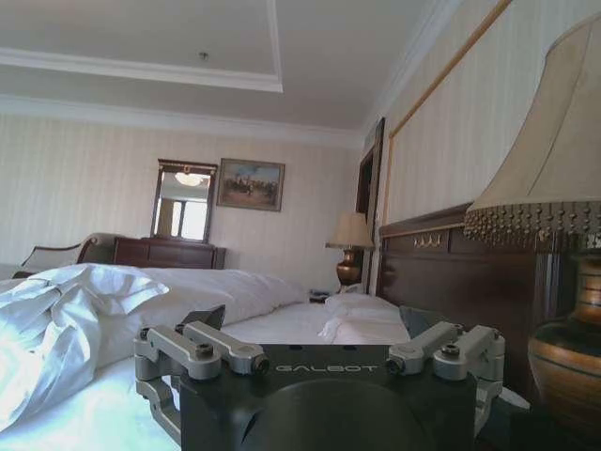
Give the depth of pixel (399, 23) relative to the camera. Answer: 2.38 m.
how far away is pixel (42, 337) from the camera in this shot Answer: 0.89 m.
At what distance from the camera does pixel (110, 101) appear? Answer: 4.21 m.
In this photo, does pixel (474, 208) lie less than 0.7 m from the point the shot was taken from? Answer: Yep.
